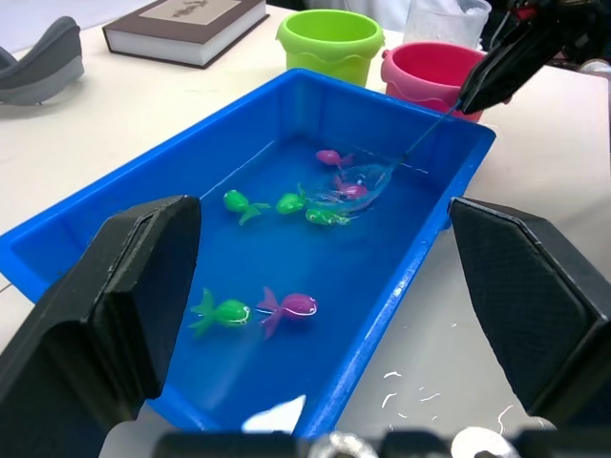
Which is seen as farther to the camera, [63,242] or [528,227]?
[63,242]

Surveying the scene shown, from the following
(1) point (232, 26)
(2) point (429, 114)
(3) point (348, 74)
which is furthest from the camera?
(1) point (232, 26)

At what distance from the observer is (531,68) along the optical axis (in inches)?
10.20

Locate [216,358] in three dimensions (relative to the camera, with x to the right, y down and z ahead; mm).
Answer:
(-48, 74, 211)

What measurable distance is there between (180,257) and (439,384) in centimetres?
19.4

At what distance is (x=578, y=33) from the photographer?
0.776 feet

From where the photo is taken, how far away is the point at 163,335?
70 millimetres

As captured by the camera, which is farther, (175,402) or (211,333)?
(211,333)

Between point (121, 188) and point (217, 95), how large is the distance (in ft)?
0.916

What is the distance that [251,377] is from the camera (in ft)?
0.672

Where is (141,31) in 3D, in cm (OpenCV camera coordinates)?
(-22.4, -27.4, 52.1)

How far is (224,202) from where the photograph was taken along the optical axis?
0.303 m

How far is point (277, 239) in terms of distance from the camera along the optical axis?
28.2cm

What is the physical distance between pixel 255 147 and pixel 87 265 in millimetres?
291

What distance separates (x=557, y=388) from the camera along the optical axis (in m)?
0.062

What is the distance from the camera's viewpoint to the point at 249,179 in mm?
328

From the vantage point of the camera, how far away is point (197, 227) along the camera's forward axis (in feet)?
0.314

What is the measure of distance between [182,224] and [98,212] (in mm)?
176

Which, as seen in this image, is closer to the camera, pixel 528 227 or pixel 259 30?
pixel 528 227

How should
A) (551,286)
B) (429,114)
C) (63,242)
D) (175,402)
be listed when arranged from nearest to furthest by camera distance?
(551,286)
(175,402)
(63,242)
(429,114)

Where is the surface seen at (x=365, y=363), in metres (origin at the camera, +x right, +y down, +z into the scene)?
(0.026, 0.056, 0.154)

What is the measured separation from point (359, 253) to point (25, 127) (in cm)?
39.5
